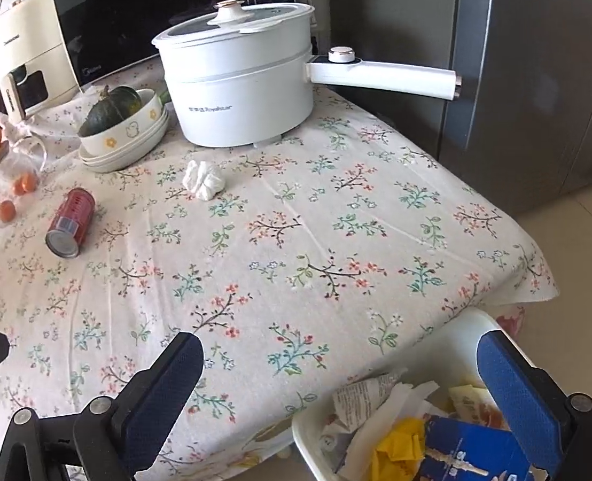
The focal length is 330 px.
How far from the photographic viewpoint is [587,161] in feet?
1.960

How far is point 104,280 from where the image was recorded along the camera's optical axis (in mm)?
328

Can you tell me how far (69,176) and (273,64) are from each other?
0.429 meters

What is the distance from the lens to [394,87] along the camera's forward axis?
0.383 m

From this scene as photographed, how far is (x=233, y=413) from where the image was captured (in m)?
0.219

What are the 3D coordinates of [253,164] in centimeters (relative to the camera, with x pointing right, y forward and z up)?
(-5.8, 43.0, 10.1)

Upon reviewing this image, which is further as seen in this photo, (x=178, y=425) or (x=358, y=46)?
(x=358, y=46)

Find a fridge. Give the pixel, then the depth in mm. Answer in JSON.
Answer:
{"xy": [527, 25], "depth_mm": 307}

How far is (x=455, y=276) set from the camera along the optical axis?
269 millimetres

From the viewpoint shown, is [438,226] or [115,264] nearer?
[438,226]

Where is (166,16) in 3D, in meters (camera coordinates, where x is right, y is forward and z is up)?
(-0.255, 0.470, 0.406)

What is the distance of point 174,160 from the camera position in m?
0.459

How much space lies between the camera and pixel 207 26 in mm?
386

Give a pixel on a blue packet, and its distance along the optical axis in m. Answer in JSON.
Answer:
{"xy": [468, 468], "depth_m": 0.220}

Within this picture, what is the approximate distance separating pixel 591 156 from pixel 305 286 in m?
0.870

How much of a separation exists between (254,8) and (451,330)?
1.834ft

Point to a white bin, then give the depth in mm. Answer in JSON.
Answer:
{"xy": [318, 452], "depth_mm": 254}

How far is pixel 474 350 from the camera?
1.029 feet

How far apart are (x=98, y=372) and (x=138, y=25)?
562 mm

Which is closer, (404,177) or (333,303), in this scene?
(333,303)
